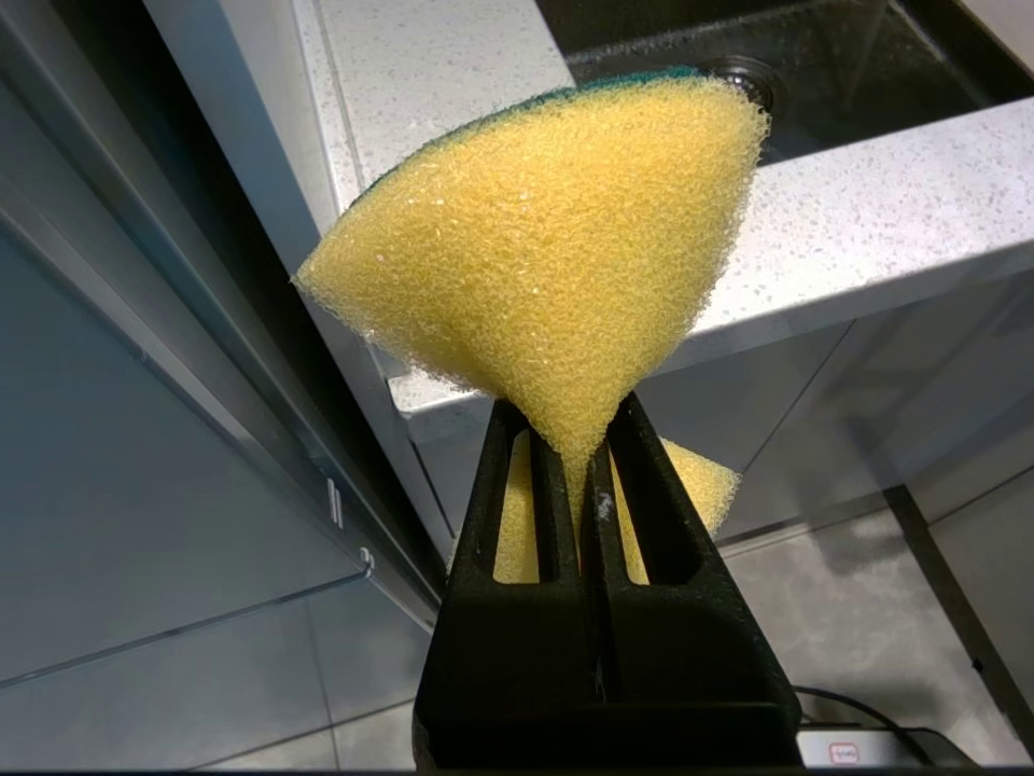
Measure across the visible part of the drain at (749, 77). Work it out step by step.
Actual size ≈ 9.5 cm
Edges: (718, 57), (786, 102)
Size in pixels = √((786 - 718)² + (102 - 57)²) = 82 px
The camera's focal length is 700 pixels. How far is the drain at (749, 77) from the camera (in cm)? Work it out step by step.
Distance = focal length · actual size / size in pixels = 700 · 9.5 / 82 = 81.1 cm
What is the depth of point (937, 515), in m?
1.000
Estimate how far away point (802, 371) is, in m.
0.509
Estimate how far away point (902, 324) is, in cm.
47.9
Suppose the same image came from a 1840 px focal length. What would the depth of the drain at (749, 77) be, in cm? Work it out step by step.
Distance = focal length · actual size / size in pixels = 1840 · 9.5 / 82 = 213.2 cm
